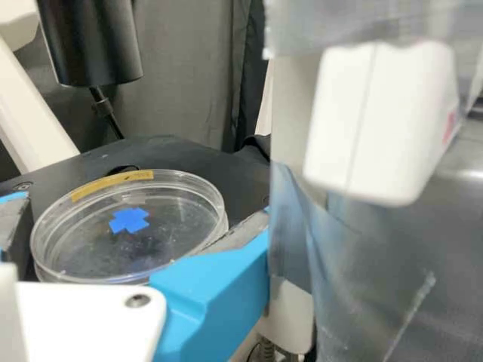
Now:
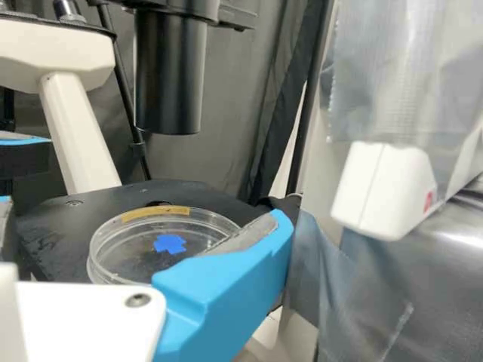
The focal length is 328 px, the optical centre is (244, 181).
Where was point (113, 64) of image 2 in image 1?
[35, 11]
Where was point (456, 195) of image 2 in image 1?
[476, 107]
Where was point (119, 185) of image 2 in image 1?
[77, 154]
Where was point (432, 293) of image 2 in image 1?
[461, 258]
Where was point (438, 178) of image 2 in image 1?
[460, 88]
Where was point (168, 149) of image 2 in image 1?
[139, 102]
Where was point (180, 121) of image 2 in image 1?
[114, 66]
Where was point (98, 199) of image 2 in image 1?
[51, 176]
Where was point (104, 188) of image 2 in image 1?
[59, 160]
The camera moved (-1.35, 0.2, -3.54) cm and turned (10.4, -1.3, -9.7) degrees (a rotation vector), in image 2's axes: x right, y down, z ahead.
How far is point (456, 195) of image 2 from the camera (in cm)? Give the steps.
In image 1: (476, 107)
Lens distortion: small
Without the rotation = (476, 107) rotated by (-10.4, 1.3, 9.7) degrees = (488, 207)
Shift in x = 488 - 456 = 32 px
Pixels from centre = 488 - 244 = 244 px
Depth = (focal length × move right - pixels from centre × move ahead) / shift = (328 × (-1.35) - 244 × (-3.54)) / 32 = (-442.8 - (-863.76)) / 32 = 420.96 / 32 = 13.2 cm
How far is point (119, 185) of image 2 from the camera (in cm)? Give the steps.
In image 1: (77, 154)
Lens distortion: small
Without the rotation = (77, 154) rotated by (-10.4, 1.3, 9.7) degrees = (89, 187)
Shift in x = 89 - 119 = -30 px
Pixels from centre = 89 - 244 = -155 px
Depth = (focal length × move right - pixels from centre × move ahead) / shift = (328 × (-1.35) - (-155) × (-3.54)) / (-30) = (-442.8 - 548.7) / (-30) = -991.5 / (-30) = 33.0 cm
